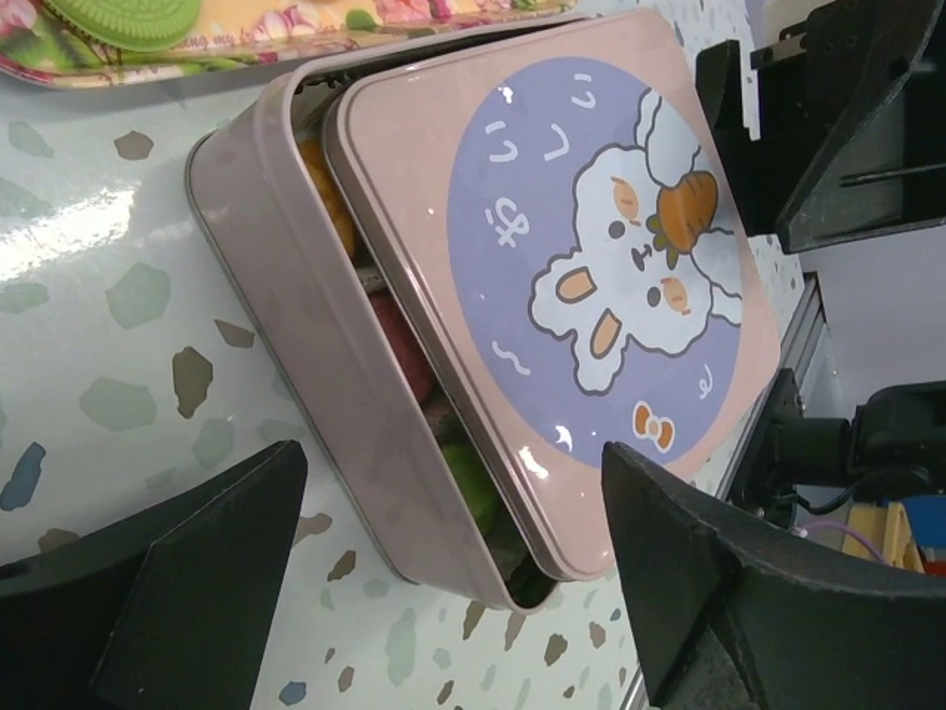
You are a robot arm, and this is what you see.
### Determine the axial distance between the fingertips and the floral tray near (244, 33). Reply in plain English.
The floral tray: 12.0 centimetres.

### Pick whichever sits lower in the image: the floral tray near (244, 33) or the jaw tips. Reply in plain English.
The jaw tips are lower in the image.

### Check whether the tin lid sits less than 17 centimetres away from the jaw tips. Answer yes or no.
Yes.

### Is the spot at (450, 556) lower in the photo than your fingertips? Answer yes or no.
Yes.

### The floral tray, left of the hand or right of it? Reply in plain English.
Left, judging by the image.

